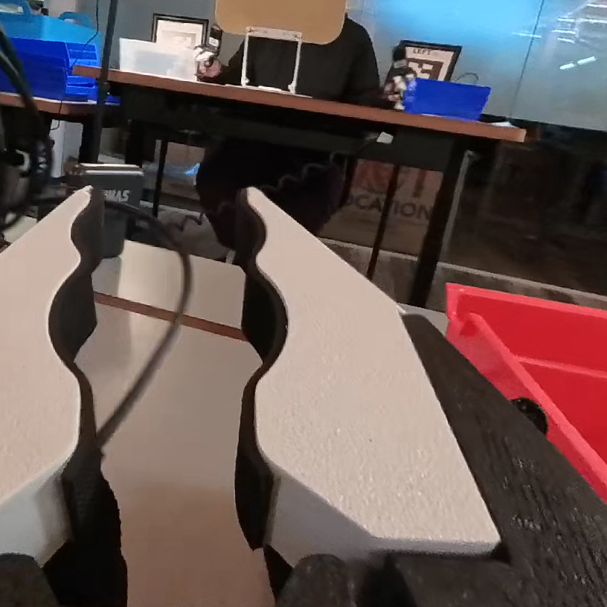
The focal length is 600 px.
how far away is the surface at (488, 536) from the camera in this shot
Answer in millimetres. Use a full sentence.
From the lens, the surface at (488, 536) is about 72 millimetres away.
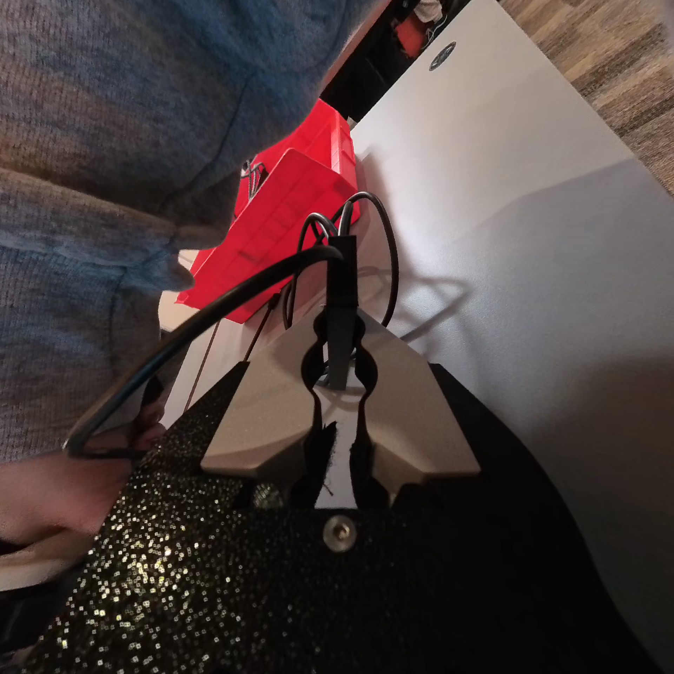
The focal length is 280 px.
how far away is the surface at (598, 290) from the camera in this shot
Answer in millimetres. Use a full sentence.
From the lens, the surface at (598, 290) is about 126 millimetres away.
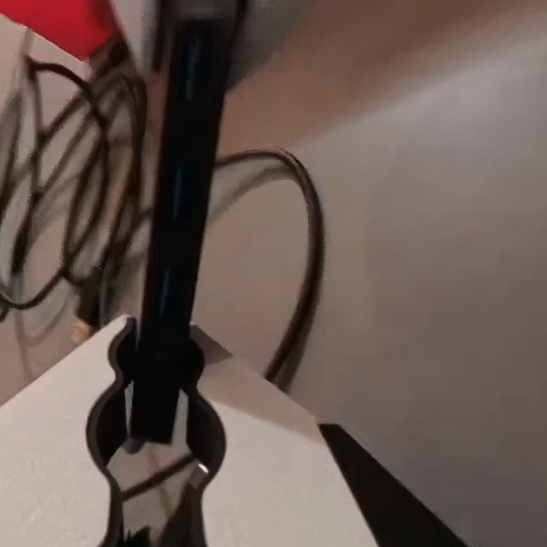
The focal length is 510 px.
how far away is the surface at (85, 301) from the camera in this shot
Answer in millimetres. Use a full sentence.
From the lens, the surface at (85, 301) is about 260 millimetres away.
